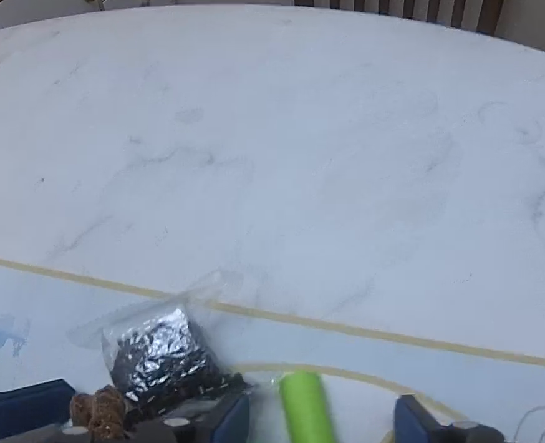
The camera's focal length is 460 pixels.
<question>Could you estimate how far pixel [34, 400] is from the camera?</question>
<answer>Around 0.157 m.</answer>
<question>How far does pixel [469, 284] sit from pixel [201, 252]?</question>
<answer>0.130 m or so.</answer>
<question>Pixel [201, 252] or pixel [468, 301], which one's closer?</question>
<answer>Pixel [468, 301], by the look of it.</answer>
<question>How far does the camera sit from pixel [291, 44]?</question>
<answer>Its depth is about 0.353 m.</answer>
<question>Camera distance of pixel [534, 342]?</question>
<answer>Estimated at 0.179 m.</answer>
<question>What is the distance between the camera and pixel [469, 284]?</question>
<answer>0.202 m or so.</answer>
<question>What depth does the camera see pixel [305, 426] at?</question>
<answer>It's about 0.157 m away.</answer>
